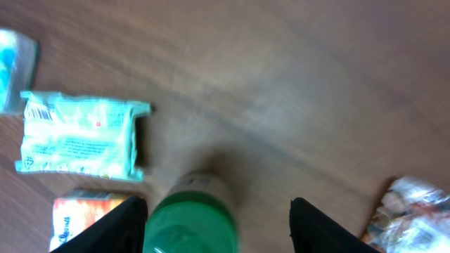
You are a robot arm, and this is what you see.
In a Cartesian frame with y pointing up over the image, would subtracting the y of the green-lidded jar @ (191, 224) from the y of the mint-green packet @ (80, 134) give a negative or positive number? positive
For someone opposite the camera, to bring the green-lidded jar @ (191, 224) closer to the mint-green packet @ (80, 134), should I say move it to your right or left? right
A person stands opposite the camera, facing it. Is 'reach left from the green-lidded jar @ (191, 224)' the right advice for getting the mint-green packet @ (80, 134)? no
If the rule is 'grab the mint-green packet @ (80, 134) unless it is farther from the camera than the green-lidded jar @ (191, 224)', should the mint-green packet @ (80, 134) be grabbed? no
